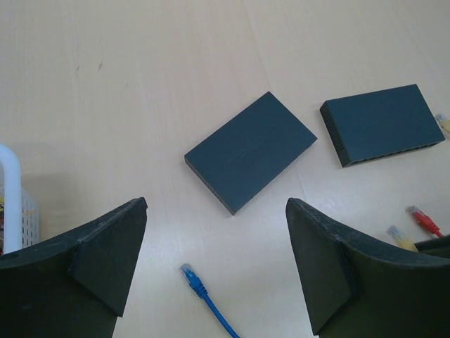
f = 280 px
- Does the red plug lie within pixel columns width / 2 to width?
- yes
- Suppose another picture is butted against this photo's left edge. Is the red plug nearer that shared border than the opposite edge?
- no
